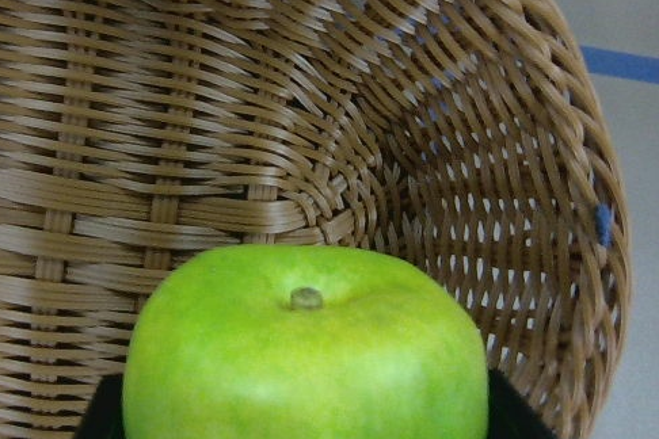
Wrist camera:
Q: How far back from the lens is the green apple near [292, 370]? A rough figure will do.
A: roughly 12 cm
Q: Looking at this wrist-camera photo, should the end effector go up or down to be pointed right at the green apple near [292, 370]?
A: up
